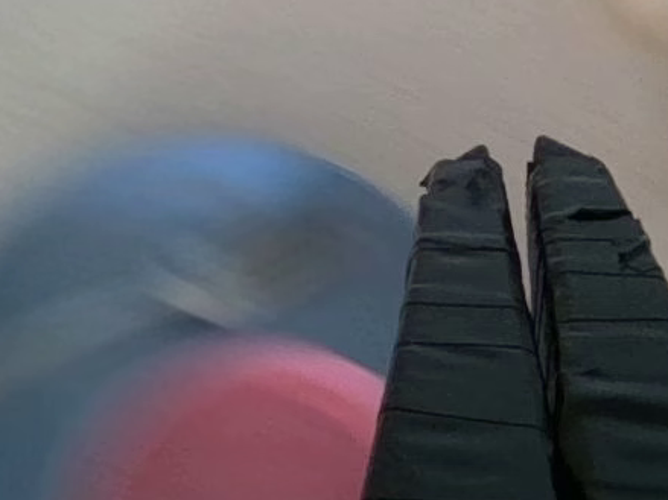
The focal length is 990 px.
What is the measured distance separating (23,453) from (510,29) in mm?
263

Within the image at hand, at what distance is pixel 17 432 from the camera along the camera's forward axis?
0.31 m

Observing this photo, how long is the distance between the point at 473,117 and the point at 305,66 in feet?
0.24

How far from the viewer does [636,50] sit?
449 mm

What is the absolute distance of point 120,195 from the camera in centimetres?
34.1

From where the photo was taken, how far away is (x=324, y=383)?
0.29 m

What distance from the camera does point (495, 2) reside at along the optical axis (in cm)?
43.4

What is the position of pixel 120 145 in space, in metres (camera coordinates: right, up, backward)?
(-0.076, 0.038, -0.361)

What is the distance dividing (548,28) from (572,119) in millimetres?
46

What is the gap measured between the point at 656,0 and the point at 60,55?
27.8 centimetres

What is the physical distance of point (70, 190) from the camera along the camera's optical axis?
33.7 centimetres

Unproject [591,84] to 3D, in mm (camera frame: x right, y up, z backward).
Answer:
(115, 75, -434)

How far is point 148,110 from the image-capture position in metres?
0.37

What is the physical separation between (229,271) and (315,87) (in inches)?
3.47

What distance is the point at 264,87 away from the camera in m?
0.39

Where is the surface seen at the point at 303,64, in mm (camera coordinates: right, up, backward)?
(-12, 74, -393)

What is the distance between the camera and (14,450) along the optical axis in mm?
310

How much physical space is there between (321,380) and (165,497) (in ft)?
0.18
